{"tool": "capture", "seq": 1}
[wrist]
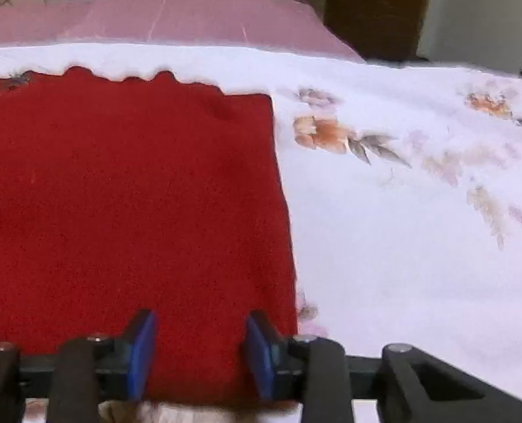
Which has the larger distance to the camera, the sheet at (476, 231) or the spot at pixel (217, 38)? spot at pixel (217, 38)
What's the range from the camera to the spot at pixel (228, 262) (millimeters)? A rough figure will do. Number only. 177
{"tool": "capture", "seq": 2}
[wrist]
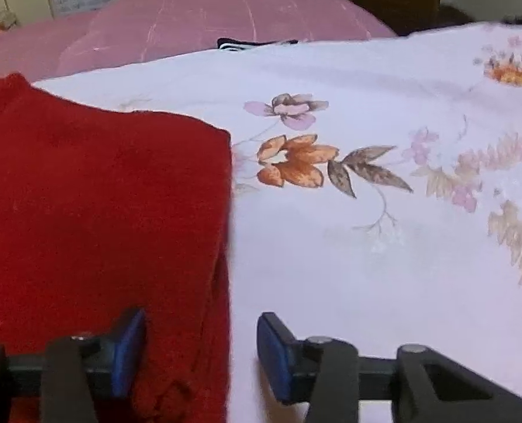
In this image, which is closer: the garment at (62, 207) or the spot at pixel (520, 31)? garment at (62, 207)
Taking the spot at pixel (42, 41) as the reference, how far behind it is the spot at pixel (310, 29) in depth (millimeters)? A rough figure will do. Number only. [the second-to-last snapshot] 254
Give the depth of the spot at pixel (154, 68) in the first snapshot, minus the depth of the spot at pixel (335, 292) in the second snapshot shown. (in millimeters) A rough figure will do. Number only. 216
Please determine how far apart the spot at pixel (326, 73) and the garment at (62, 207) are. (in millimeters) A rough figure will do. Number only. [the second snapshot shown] 279
